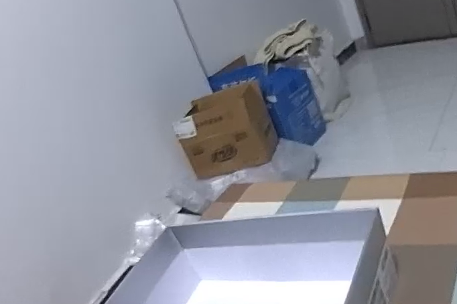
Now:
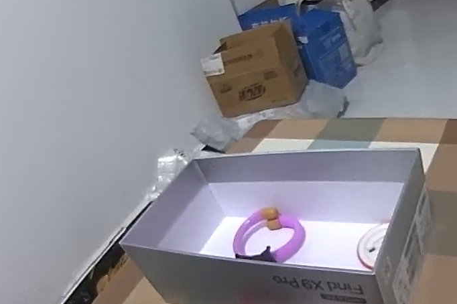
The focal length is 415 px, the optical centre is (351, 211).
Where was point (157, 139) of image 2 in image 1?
[132, 205]
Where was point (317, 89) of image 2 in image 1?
[287, 147]
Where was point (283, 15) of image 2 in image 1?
[252, 75]
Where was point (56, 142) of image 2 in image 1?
[34, 207]
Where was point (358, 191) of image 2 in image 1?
[325, 251]
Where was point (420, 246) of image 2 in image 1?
[385, 300]
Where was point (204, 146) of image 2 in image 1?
[180, 209]
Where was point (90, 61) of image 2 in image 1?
[65, 125]
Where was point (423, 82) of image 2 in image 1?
[391, 134]
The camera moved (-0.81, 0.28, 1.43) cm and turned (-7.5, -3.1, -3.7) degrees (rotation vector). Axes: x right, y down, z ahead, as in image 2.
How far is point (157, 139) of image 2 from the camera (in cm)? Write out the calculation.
Match in image 1: (132, 205)
Lens distortion: too large to triangulate
Estimated depth ~ 111.1 cm
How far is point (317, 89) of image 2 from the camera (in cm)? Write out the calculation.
Match in image 1: (287, 147)
Lens distortion: too large to triangulate
Estimated depth ~ 127.4 cm
